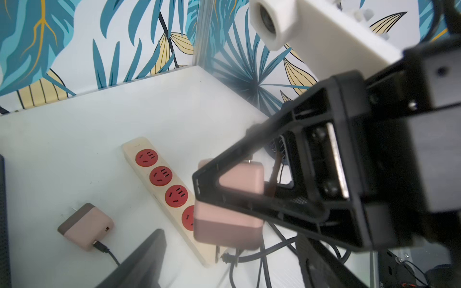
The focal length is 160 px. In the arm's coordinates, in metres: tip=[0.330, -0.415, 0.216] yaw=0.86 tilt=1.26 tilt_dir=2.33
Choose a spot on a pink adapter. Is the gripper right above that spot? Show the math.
Pink adapter: pixel (224, 227)
Where the gripper would land: (230, 234)
Gap right in the picture ≈ -0.005 m
Gap up in the picture ≈ 0.001 m
Picture right, in the arm's axes = (cos(yaw), sin(yaw)) = (cos(0.86), sin(0.86)) = (0.652, 0.758)
Picture up, in the arm's axes = (-sin(yaw), cos(yaw)) = (-0.758, 0.652)
Move = gap right × picture right + gap up × picture up = -0.005 × (0.652, 0.758) + 0.001 × (-0.758, 0.652) = (-0.004, -0.003) m
Target = tip + move = (0.330, -0.415) + (-0.004, -0.003) = (0.326, -0.418) m
Length of the move = √((-0.004)² + (-0.003)²) = 0.005 m
Lined up (within 0.02 m)? 0.005 < 0.02, so yes
